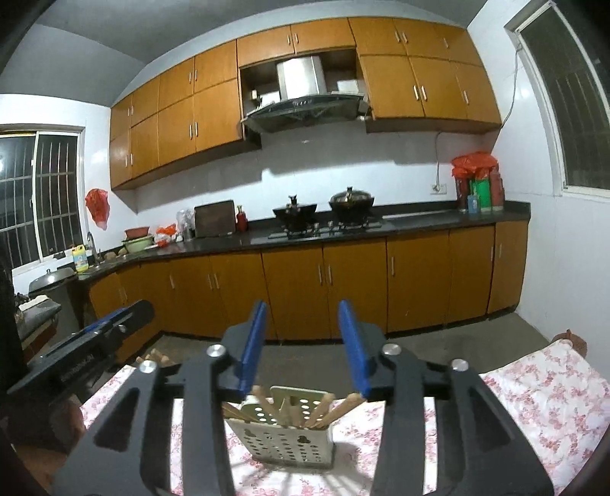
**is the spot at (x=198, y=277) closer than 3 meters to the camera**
yes

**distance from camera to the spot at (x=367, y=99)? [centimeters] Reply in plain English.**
The estimated depth of the spot at (x=367, y=99) from the camera is 135.7 centimeters.

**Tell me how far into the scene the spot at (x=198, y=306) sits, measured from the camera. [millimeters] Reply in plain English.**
The z-distance from the camera to the spot at (x=198, y=306) is 1616 millimeters.

